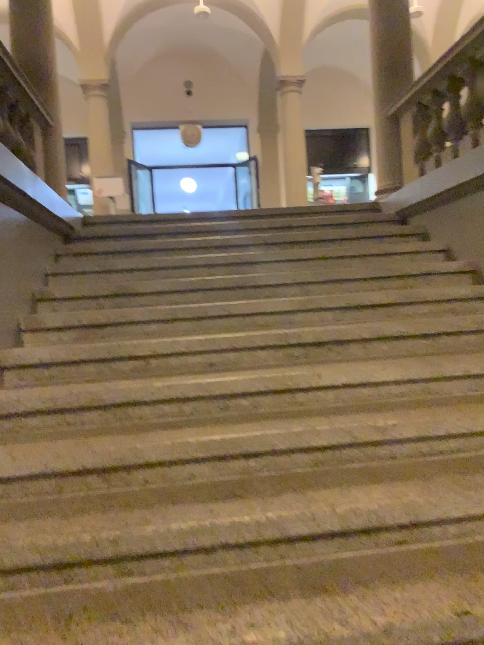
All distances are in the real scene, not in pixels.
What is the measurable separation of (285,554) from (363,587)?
0.84 feet

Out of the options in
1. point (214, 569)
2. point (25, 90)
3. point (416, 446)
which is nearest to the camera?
point (214, 569)

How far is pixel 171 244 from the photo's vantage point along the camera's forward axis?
3.84 m

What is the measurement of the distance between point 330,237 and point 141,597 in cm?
291

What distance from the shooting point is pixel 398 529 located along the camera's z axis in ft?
5.41

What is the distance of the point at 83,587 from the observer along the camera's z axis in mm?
1450

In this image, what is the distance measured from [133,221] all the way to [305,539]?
3.26 metres

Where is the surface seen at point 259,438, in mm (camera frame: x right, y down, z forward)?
(66, 437, 1907)

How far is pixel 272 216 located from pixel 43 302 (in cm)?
204

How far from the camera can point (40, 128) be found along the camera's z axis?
4520mm

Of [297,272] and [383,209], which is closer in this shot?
[297,272]

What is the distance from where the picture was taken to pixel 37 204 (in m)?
3.01

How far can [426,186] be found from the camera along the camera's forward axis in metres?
3.55

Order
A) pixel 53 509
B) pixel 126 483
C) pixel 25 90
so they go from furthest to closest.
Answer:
pixel 25 90 → pixel 126 483 → pixel 53 509

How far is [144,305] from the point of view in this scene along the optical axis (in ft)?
9.75

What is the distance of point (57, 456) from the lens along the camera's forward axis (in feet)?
6.01

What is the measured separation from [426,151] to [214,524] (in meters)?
3.74

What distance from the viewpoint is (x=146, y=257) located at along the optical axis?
3.62 metres

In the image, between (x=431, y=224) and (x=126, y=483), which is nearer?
(x=126, y=483)

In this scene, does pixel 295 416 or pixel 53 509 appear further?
pixel 295 416

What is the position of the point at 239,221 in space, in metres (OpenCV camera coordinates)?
(-0.01, -0.73, 4.18)

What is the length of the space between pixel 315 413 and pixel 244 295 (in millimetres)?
1133

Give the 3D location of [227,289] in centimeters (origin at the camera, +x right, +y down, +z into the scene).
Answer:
(-8, -15, 314)
